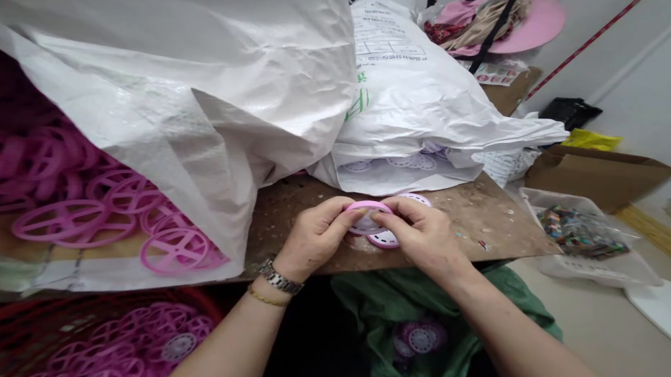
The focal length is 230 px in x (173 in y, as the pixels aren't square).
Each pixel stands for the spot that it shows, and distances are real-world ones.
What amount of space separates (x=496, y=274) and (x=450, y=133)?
22.75 inches

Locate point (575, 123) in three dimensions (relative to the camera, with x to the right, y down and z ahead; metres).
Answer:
(1.789, -0.640, 1.481)

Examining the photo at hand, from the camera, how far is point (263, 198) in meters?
0.402

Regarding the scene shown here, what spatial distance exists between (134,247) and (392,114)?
16.91 inches

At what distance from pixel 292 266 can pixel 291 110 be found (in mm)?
218

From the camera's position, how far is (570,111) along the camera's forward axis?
1.454m

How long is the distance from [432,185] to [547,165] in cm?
137.5

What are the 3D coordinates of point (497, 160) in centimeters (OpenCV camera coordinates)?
(76.4, -17.3, 99.3)

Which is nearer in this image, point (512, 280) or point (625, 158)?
point (512, 280)

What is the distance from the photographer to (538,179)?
1.309m

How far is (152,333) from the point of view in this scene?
64.9cm

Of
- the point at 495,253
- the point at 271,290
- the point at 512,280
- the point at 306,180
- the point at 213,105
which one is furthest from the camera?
the point at 512,280

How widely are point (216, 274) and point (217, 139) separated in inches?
8.76

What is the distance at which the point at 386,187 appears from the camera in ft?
1.351

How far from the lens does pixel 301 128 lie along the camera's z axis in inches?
9.05

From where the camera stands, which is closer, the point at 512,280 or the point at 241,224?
the point at 241,224

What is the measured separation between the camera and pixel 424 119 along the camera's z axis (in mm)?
355

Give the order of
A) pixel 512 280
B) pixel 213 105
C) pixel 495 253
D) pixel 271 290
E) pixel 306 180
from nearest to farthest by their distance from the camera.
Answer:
pixel 213 105, pixel 271 290, pixel 495 253, pixel 306 180, pixel 512 280

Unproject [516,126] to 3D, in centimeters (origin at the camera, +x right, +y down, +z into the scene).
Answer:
(29.8, -13.5, 33.7)

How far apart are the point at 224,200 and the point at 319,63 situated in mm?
227

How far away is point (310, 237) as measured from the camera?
0.237m

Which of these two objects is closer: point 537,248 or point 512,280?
point 537,248

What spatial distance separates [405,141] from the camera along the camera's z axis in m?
0.373
